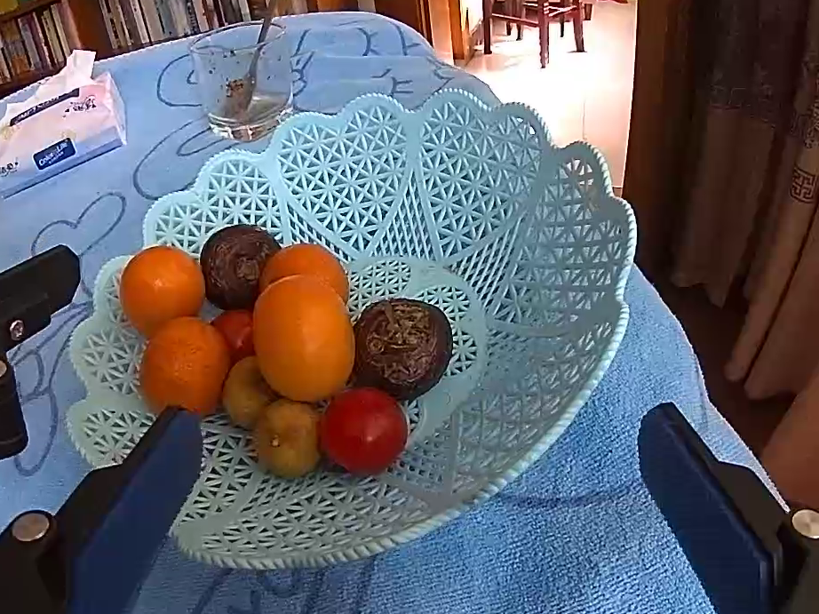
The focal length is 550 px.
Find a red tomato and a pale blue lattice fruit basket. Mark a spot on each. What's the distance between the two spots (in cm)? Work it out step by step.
Red tomato: pixel (363, 430), depth ≈ 16.7 cm
Pale blue lattice fruit basket: pixel (421, 172), depth ≈ 25.6 cm
Gap in the image plane ≈ 9.7 cm
Depth gap = 25.6 − 16.7 = 8.9 cm
Straight-line distance = √(gap in the image plane² + depth gap²) = √(9.7² + 8.9²) = 13.2 cm
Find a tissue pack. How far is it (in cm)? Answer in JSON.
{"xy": [58, 133], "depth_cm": 37.2}
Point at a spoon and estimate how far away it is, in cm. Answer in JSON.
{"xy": [272, 4], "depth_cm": 37.7}
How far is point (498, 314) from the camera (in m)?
0.213
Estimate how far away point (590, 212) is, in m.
0.186
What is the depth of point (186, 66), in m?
0.493
